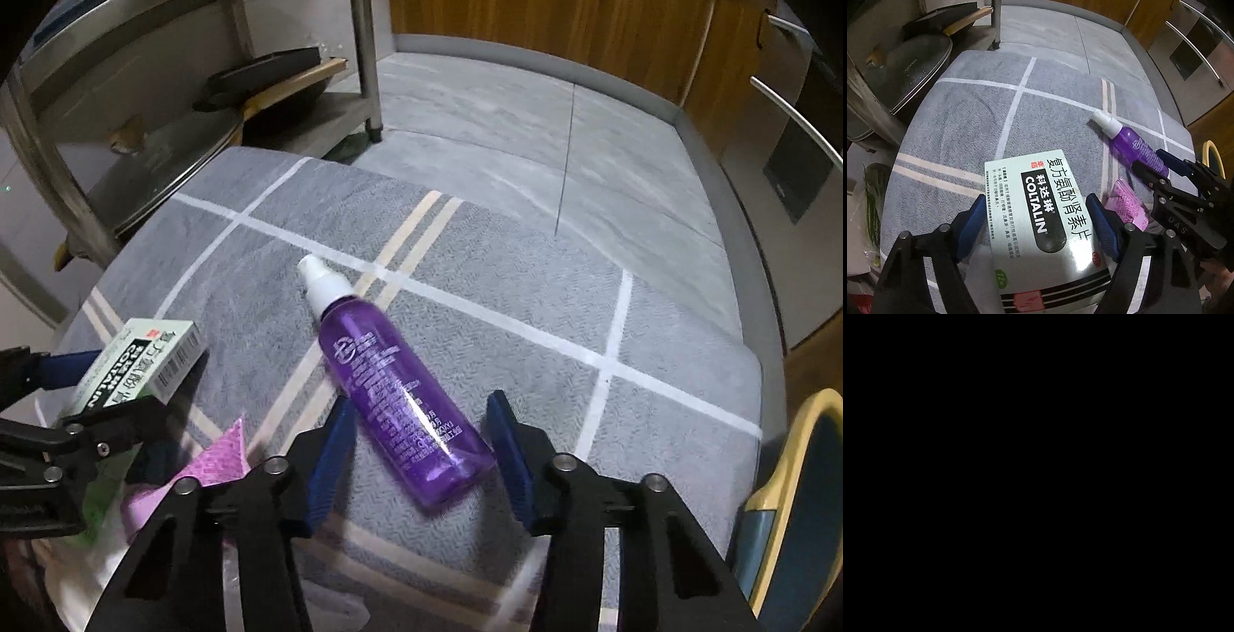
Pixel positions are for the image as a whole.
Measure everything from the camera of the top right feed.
Which sits further from the lens, the pink wrapper located at (1125, 208) or the surface at (926, 117)? Answer in a sentence. It's the surface at (926, 117).
Which sits further from the lens, the surface at (970, 188) or the pale green medicine box located at (1045, 226)? Answer in a sentence. It's the surface at (970, 188).
Which sits further from the lens, the surface at (1041, 224) or the surface at (1085, 157)? Answer in a sentence. It's the surface at (1085, 157).
Which sits further from the lens, the surface at (1099, 222) or the surface at (1145, 200)? Answer in a sentence. It's the surface at (1145, 200).
